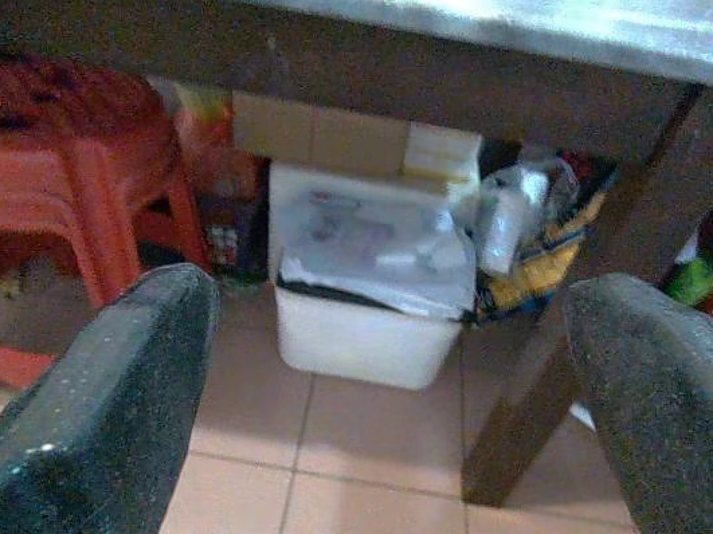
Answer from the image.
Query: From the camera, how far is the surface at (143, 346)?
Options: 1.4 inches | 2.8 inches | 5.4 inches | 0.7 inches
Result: 2.8 inches
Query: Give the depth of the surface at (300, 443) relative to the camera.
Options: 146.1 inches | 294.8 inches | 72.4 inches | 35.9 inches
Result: 35.9 inches
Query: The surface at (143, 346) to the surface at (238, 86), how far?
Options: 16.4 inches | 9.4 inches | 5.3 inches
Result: 16.4 inches
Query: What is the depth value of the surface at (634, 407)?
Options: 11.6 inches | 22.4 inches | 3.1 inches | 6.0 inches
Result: 3.1 inches
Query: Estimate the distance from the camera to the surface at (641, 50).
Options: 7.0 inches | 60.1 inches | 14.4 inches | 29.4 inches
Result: 14.4 inches
